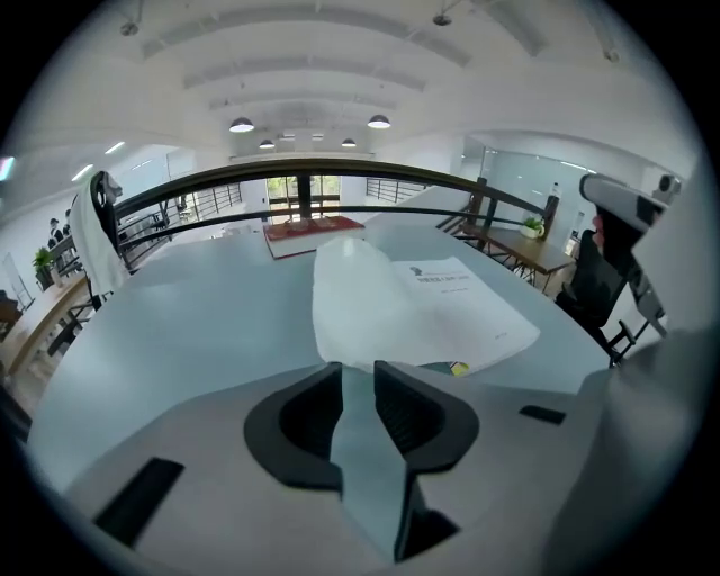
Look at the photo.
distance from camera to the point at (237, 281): 32.2 cm
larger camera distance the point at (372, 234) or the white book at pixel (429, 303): the point at (372, 234)
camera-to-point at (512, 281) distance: 37.1 cm
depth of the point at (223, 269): 36.0 cm
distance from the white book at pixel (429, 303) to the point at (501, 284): 26.4 cm
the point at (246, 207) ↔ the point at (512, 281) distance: 755.3 cm
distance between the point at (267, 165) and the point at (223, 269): 50.7 cm
